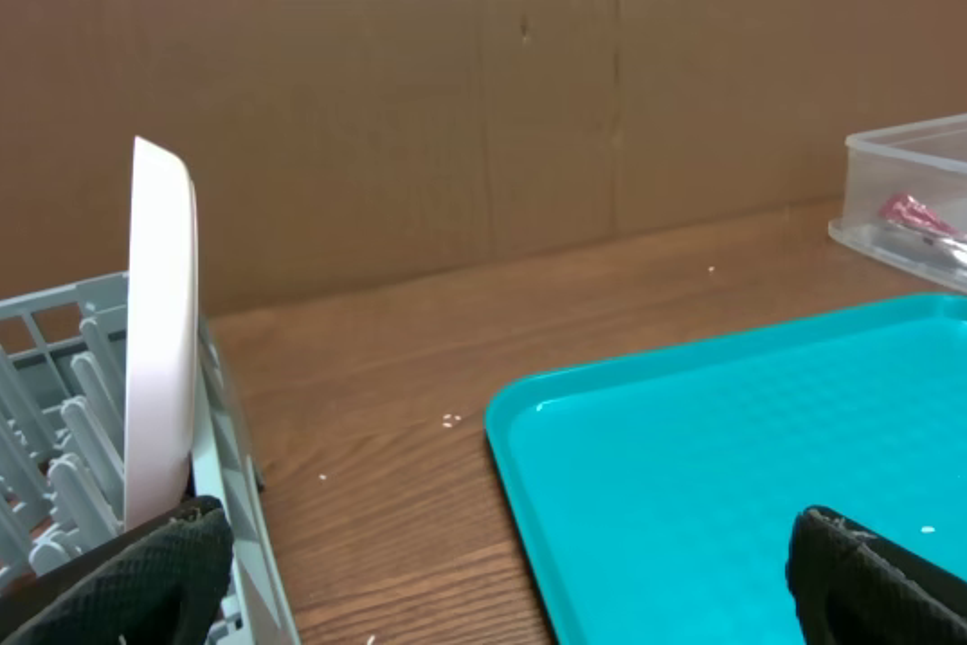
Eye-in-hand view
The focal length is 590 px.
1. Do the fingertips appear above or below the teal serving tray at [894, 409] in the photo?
below
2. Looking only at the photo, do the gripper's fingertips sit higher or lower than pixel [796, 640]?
higher
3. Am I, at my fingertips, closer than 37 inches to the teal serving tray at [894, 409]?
yes
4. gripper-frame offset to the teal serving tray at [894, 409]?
9.7 inches to the right, then 5.6 inches down, then 9.5 inches forward
